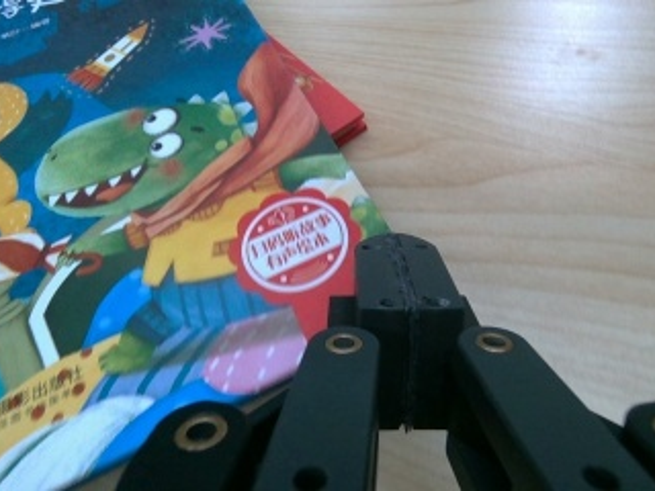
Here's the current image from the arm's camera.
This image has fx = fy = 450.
which nearer pixel [508, 66] or pixel [140, 279] ... pixel [140, 279]
more distant: pixel [105, 103] or pixel [306, 164] ... pixel [105, 103]
farthest of pixel [123, 138] and pixel [432, 420] ... pixel [123, 138]
pixel [93, 70] range from camera ... 19 cm
true distance pixel [123, 138] to pixel [93, 70] ... 5 cm
range pixel [432, 420] to pixel [508, 66] ... 17 cm
distance from pixel [140, 279] to pixel [306, 164] ... 6 cm
